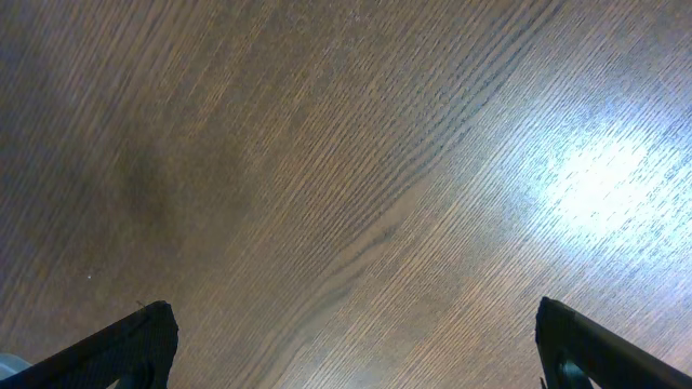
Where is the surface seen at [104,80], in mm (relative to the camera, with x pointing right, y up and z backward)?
(-142, 67, -207)

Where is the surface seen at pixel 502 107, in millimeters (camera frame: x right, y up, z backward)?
(95, 51, -208)

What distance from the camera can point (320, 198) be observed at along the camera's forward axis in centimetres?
22.2

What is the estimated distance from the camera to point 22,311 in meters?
0.240

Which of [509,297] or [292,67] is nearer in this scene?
[292,67]

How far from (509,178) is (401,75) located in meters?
0.093

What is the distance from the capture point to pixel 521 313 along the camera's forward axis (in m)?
0.238

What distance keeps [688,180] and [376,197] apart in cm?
19.4

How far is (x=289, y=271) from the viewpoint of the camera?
0.233 meters

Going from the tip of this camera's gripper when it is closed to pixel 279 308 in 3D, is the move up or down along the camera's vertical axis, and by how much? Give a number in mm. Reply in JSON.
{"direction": "down", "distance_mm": 44}

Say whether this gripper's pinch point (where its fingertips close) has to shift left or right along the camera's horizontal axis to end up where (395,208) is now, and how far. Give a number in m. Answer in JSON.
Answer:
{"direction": "right", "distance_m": 0.033}

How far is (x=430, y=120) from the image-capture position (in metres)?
0.210

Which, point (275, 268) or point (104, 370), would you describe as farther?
point (275, 268)

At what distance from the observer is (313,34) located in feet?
0.657

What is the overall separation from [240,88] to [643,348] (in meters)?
0.323

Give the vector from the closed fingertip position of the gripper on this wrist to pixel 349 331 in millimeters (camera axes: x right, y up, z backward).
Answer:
(5, -61, -147)

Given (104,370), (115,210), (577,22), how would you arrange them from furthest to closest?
1. (115,210)
2. (577,22)
3. (104,370)

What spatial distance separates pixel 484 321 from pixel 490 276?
3.4cm

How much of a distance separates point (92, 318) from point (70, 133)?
0.127 metres

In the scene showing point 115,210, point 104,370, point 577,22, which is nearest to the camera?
point 104,370

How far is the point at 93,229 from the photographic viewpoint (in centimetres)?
22.7

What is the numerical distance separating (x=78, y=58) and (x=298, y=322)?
0.698ft

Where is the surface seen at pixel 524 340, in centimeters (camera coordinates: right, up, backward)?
(12.7, -10.3, -24.3)

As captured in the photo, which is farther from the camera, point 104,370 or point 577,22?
point 577,22

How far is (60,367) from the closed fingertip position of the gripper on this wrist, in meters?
0.060

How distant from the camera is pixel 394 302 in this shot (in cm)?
23.7

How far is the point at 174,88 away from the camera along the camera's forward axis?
207 mm
